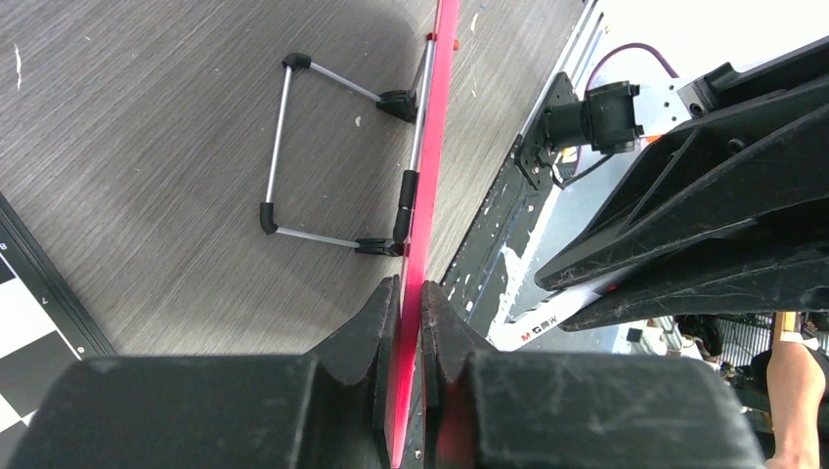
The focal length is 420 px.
How far forward must the end effector still travel before its fingertips come level with the checkerboard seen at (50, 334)? 2.9 cm
The gripper must shift which way to line up with the checkerboard, left or right? left
